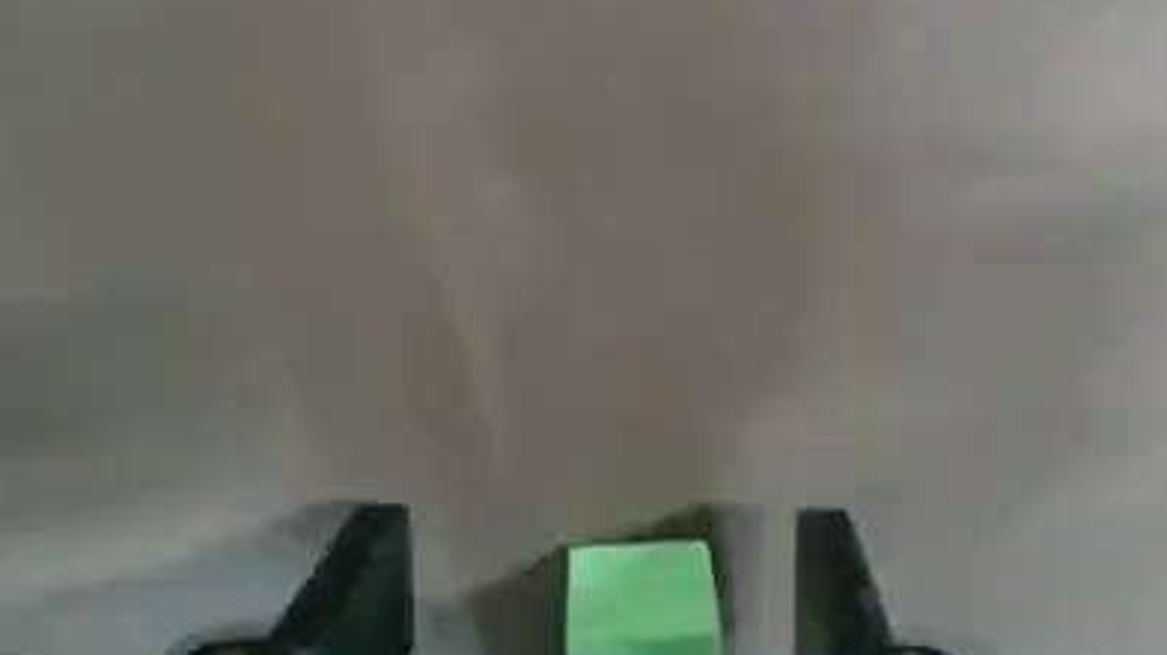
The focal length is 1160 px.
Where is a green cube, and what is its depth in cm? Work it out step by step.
Pixel: (641, 602)
Edge pixels: (566, 654), (720, 647)
Size in the image = √((720 - 566)² + (654 - 647)²) = 154 px
Physical size ≈ 1.9 cm
Distance = focal length × physical size / size in the image = 1160 × 1.9 / 154 = 14.3 cm
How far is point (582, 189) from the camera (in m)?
0.14
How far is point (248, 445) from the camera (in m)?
0.15
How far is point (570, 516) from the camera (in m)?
0.16
